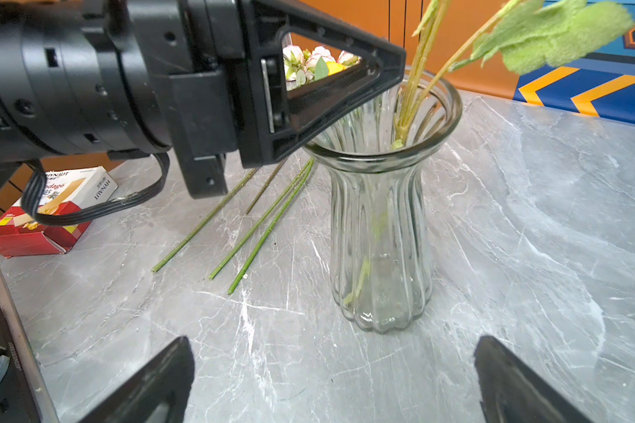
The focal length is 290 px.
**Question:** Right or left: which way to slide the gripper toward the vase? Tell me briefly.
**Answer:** right

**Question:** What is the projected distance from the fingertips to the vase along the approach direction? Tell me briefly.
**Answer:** 10.5 centimetres more.

